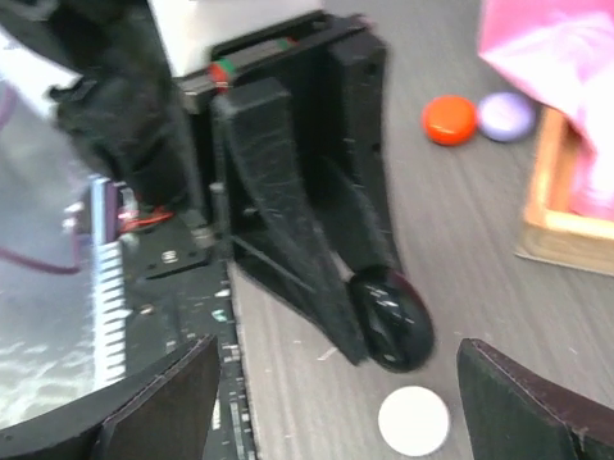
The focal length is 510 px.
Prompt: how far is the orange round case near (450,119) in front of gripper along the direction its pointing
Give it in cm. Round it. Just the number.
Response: 33

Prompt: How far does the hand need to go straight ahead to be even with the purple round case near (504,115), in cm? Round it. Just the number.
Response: 32

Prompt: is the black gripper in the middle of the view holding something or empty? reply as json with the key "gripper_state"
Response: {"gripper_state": "holding something"}

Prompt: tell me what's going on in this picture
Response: a black robot gripper is reaching over a greyish table with a few small colourful items on it. there's a wooden tray with something pink in it on the right, and some cables and metal hardware on the left.

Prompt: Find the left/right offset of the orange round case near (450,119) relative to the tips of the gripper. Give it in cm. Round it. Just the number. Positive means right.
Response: 10

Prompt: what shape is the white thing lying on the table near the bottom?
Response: round, like a disc

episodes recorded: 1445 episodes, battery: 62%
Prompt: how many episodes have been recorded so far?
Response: 1445 episodes have been recorded so far.

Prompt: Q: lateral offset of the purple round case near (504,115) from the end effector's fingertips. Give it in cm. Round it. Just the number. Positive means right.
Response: 14

